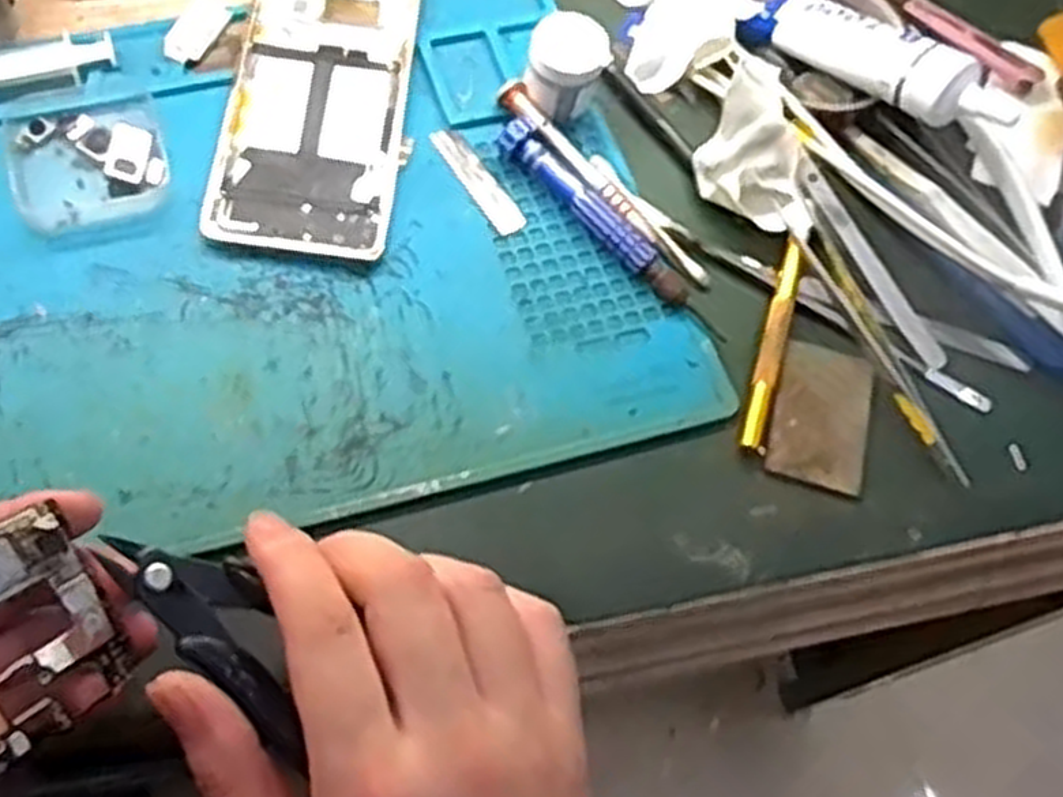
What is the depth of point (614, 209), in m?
0.431
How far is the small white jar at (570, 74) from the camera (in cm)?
45.4
